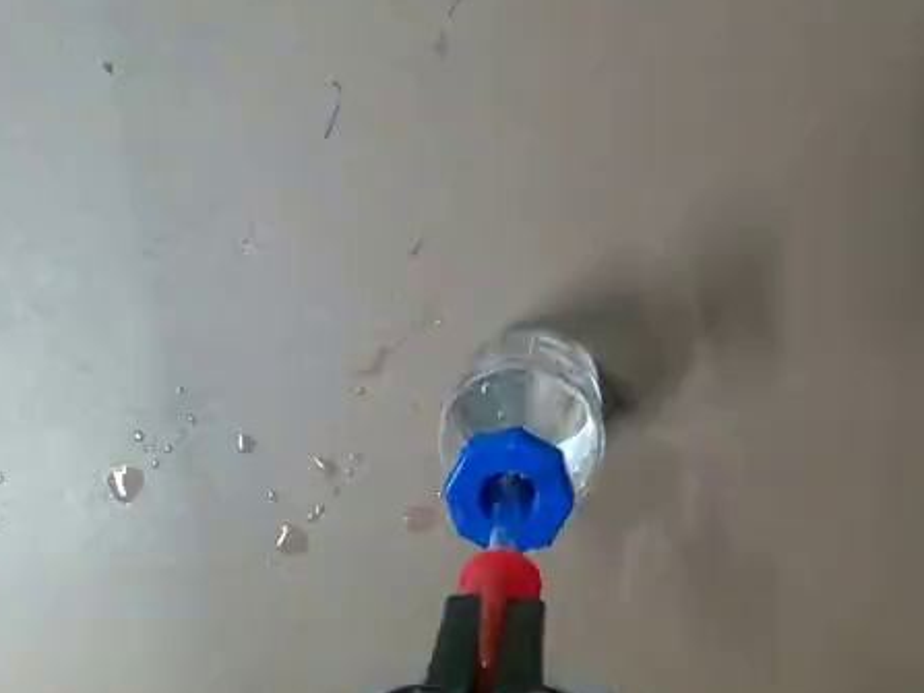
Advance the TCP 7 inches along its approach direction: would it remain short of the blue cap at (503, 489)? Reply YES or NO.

NO

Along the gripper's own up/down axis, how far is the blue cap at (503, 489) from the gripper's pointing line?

0.3 inches up

